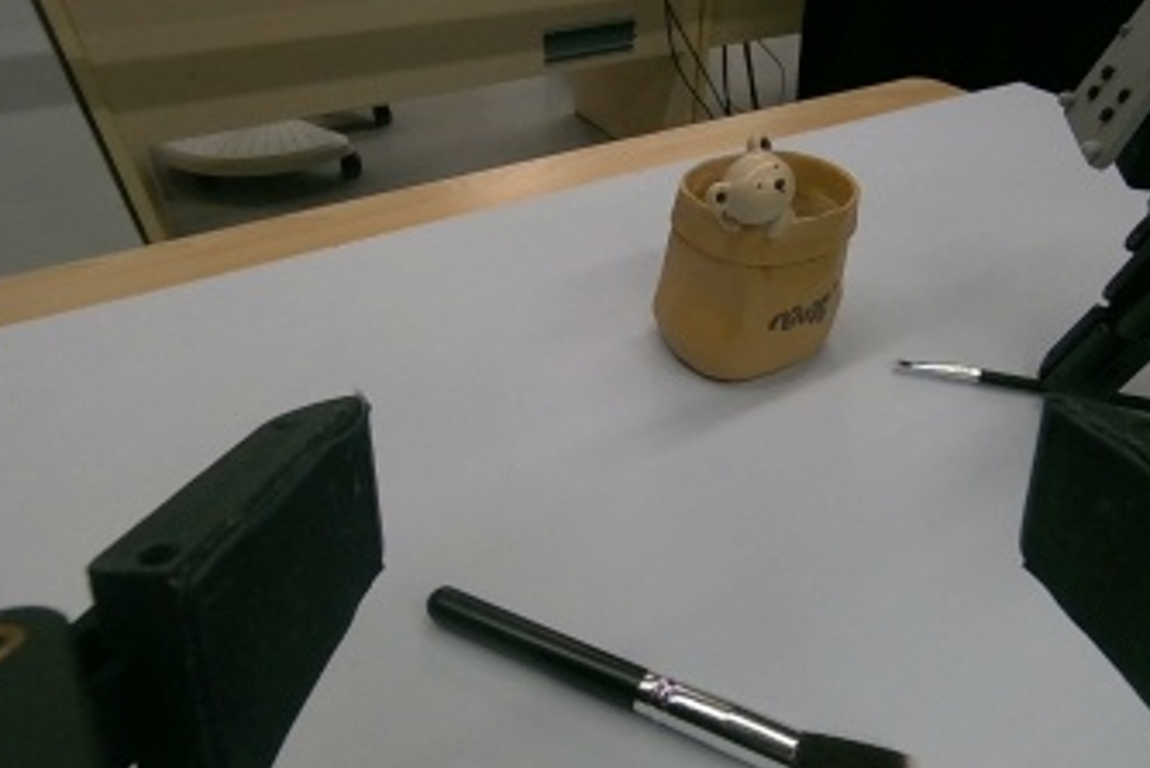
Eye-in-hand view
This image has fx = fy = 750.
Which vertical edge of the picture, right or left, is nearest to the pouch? right
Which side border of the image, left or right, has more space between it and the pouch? left
